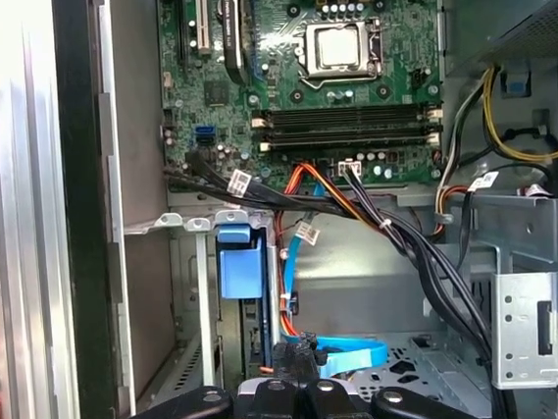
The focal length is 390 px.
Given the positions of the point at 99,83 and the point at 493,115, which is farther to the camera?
the point at 493,115

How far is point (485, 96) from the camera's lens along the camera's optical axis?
322 millimetres

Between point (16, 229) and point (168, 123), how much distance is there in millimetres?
187

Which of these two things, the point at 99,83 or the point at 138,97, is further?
the point at 138,97

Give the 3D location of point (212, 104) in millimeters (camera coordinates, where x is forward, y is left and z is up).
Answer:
(343, 59, 93)

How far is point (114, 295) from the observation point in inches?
7.81

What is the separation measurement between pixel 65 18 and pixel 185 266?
232 mm

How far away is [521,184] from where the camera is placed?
0.349 metres

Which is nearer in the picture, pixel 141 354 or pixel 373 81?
pixel 141 354

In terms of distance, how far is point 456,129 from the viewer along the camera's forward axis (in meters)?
0.340

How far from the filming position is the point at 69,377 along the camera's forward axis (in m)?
0.376

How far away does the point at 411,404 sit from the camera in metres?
0.106

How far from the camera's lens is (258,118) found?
32.6 centimetres

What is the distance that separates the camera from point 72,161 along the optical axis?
18.9 cm

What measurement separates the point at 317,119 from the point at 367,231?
4.48 inches

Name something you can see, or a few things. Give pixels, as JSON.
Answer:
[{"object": "light-blue flat cable", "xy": [348, 354]}]

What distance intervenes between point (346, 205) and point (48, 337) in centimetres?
31.6

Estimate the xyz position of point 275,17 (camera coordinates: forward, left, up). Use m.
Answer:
(0.340, 0.004, 0.170)
